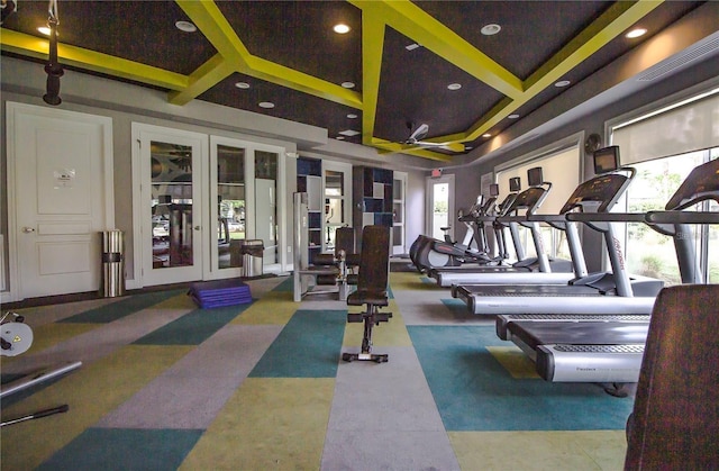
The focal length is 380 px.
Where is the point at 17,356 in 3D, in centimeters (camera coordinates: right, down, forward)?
(-264, 94, 293)

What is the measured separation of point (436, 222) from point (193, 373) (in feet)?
31.0

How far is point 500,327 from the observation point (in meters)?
2.81

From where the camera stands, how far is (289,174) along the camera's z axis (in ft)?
25.4

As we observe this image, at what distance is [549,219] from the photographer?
12.0 feet

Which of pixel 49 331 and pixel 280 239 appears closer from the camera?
pixel 49 331

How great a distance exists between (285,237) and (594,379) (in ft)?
20.7

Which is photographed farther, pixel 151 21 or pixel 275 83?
pixel 275 83

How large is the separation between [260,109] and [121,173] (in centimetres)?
236

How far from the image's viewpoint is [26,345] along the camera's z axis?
217 cm

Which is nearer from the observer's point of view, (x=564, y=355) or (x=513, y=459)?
(x=513, y=459)

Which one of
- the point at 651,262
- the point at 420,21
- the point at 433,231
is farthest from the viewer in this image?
the point at 433,231

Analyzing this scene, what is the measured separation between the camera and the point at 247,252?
6934mm

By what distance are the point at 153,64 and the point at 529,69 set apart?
4.68 meters

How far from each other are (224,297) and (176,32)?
2911mm

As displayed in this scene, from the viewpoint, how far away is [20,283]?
4750 mm

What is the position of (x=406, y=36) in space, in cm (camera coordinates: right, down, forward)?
(47, -199, 379)

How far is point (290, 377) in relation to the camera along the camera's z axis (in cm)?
258

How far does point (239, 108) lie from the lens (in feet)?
21.0

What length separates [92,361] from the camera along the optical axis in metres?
2.85

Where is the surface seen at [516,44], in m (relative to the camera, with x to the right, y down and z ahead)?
(1.66, -2.02, 4.02)

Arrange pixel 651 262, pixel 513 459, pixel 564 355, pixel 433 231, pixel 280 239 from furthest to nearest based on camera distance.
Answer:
pixel 433 231 → pixel 280 239 → pixel 651 262 → pixel 564 355 → pixel 513 459

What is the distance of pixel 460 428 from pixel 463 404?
27 cm
